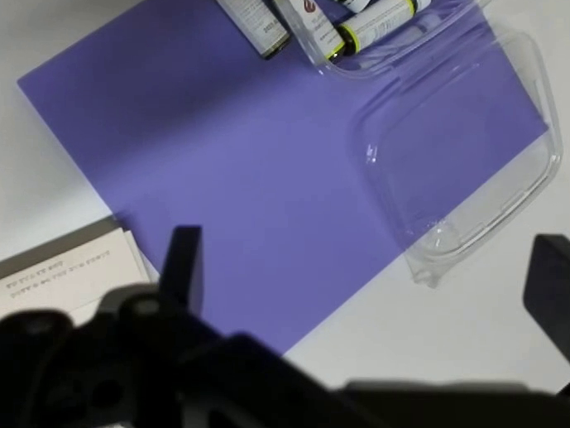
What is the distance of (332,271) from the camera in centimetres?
45.6

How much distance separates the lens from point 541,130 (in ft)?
1.697

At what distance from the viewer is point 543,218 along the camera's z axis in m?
0.523

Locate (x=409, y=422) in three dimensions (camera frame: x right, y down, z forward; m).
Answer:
(0.018, 0.030, 0.092)

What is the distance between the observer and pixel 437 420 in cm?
9.2

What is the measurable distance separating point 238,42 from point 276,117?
5.9 centimetres

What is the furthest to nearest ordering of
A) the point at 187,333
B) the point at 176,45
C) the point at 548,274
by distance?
the point at 176,45 → the point at 548,274 → the point at 187,333

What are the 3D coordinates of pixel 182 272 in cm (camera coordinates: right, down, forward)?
(-2.2, 1.3, 13.0)

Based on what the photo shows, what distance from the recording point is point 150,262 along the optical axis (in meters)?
0.411

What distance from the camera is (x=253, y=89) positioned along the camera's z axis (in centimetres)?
42.7

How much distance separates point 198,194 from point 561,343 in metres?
0.300

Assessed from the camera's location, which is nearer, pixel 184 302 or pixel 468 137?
pixel 184 302

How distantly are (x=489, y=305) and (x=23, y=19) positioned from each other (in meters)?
0.410

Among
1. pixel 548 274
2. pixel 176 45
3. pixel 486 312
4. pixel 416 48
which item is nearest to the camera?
pixel 548 274

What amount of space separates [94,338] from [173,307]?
0.015m

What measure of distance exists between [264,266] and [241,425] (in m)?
0.352

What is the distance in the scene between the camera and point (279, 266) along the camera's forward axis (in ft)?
1.447

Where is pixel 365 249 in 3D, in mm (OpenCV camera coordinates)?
(60, 27, 465)

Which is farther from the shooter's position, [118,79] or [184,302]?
[118,79]

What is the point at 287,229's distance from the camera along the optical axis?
0.442m

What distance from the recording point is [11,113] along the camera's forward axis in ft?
1.238

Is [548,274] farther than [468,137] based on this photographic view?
No

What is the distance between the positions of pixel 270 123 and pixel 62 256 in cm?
16.8
